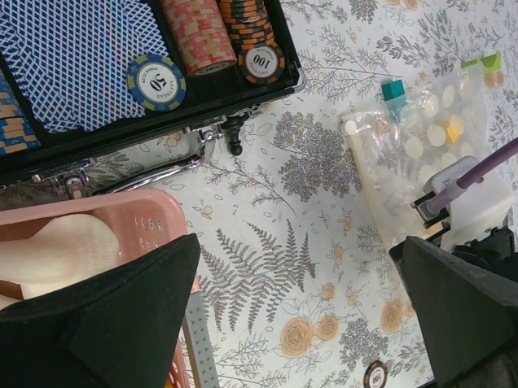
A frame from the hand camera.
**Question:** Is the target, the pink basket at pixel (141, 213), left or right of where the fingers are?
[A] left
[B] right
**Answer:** A

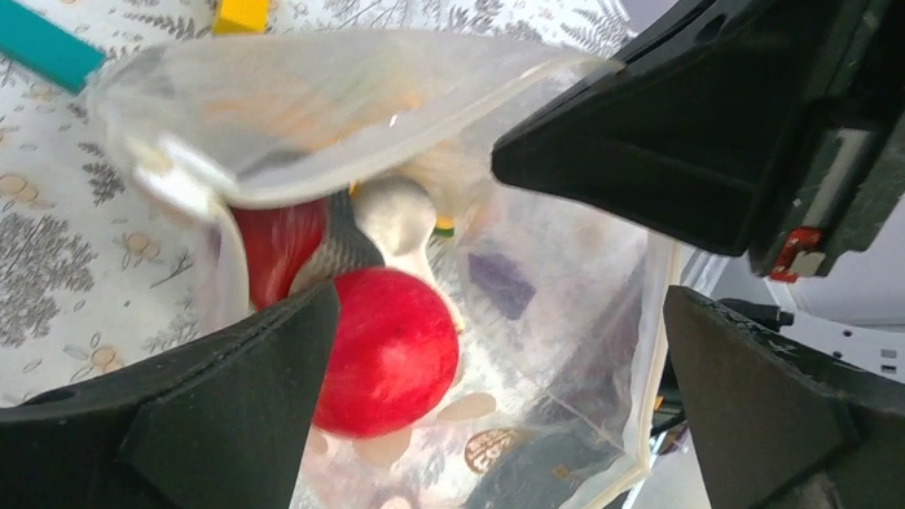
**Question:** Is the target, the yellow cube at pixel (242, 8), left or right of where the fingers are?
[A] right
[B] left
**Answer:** B

